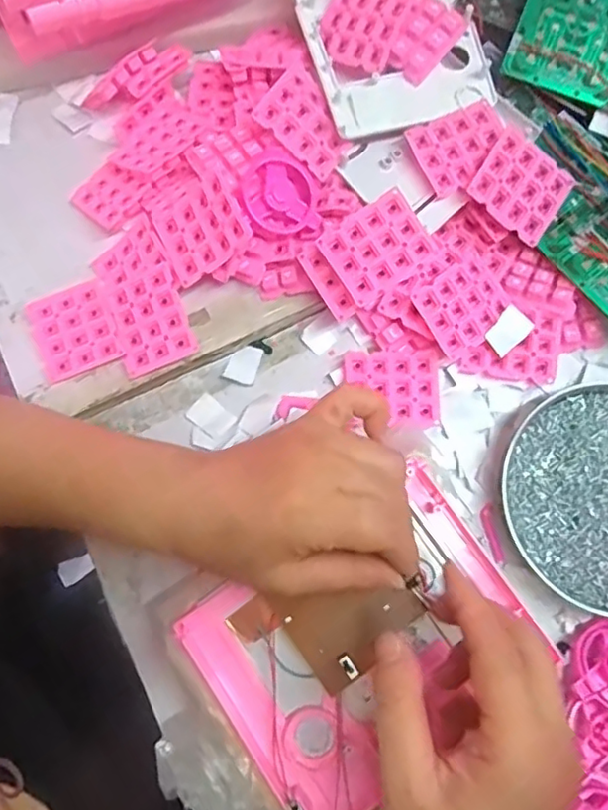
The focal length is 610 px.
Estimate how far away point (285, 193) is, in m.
0.365
